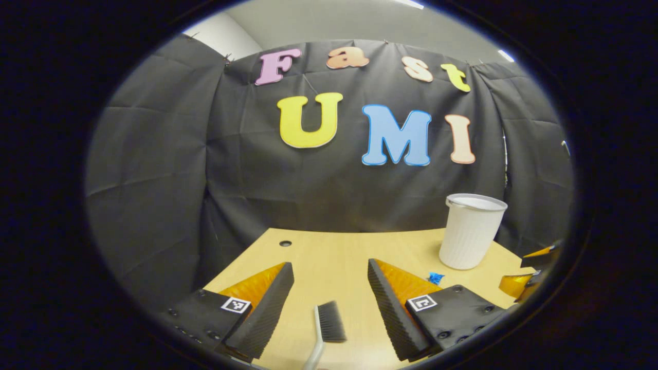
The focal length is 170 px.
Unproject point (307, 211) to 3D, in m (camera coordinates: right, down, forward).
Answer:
(-0.112, 0.142, 0.850)

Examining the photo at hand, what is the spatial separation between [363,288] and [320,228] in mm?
482

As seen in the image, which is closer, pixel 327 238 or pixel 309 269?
pixel 309 269

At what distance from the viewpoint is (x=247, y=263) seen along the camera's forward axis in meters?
0.510

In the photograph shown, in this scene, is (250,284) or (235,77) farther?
(235,77)

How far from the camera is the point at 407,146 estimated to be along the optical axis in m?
0.764

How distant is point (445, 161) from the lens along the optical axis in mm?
755

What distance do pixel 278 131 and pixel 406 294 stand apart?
932 mm

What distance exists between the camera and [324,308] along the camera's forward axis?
0.327 m

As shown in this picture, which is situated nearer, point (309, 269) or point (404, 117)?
point (309, 269)

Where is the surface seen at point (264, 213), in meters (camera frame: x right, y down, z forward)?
(-0.364, 0.160, 0.870)

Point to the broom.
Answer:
[329, 324]

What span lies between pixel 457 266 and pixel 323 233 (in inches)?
26.67

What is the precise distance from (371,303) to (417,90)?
1.173 m

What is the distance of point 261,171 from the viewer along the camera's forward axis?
0.846m

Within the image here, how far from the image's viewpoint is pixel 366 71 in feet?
2.371

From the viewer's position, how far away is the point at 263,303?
0.075 meters

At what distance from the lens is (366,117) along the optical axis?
778 mm

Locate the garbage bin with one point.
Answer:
(470,231)
